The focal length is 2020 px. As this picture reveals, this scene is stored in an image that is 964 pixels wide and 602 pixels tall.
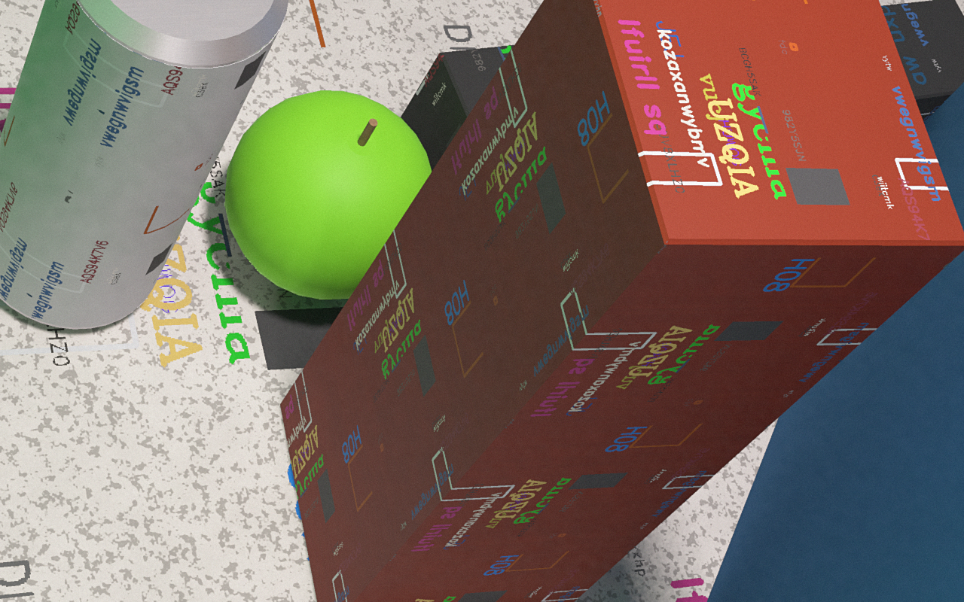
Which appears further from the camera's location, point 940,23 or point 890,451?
point 940,23

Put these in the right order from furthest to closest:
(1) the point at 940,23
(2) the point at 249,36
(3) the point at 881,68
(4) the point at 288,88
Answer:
1. (1) the point at 940,23
2. (4) the point at 288,88
3. (2) the point at 249,36
4. (3) the point at 881,68

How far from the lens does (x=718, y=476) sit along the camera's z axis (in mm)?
617

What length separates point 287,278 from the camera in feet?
1.854

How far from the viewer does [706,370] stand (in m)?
0.434

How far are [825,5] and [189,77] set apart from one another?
14.3 centimetres

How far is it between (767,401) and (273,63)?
23.8 cm

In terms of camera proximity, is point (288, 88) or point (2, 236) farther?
point (288, 88)

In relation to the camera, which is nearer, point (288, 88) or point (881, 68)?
point (881, 68)

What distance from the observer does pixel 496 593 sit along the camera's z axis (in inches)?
21.26

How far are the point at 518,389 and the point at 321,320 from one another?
0.169 m

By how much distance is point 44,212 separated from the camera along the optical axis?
51.1 centimetres

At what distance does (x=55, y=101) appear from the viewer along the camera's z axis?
48.0 centimetres

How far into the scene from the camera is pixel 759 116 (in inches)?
15.77

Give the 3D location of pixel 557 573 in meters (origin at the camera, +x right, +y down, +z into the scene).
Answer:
(0.020, 0.073, 0.536)

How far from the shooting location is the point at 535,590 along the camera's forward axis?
0.545 meters

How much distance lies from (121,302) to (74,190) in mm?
58

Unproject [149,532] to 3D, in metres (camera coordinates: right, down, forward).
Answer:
(-0.089, 0.062, 0.538)

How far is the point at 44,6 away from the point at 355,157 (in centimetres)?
10.9

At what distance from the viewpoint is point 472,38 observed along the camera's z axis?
26.30 inches

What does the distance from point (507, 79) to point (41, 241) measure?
15.0 cm

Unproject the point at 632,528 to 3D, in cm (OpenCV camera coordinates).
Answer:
(3.8, 5.8, 51.7)

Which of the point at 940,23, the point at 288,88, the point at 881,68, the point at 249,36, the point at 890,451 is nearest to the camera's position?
the point at 881,68
